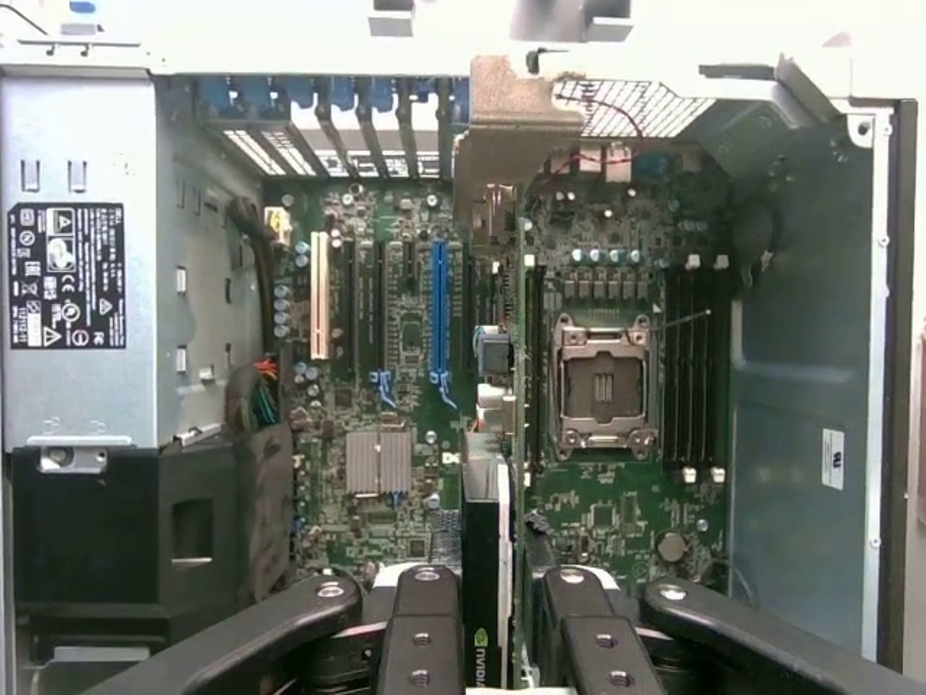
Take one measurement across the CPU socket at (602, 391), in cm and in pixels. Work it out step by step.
True span ≈ 8.4 cm
Edges: (602, 447), (604, 327)
Apparent span = sqrt((604 - 602)^2 + (447 - 327)^2) = 120 px
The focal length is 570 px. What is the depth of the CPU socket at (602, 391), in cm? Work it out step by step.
Distance = focal length * true span / apparent span = 570 * 8.4 / 120 = 39.9 cm
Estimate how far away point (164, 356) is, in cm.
25.9
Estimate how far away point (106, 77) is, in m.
0.248
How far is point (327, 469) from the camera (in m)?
0.398
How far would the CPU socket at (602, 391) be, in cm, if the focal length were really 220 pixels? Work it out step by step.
Distance = focal length * true span / apparent span = 220 * 8.4 / 120 = 15.4 cm
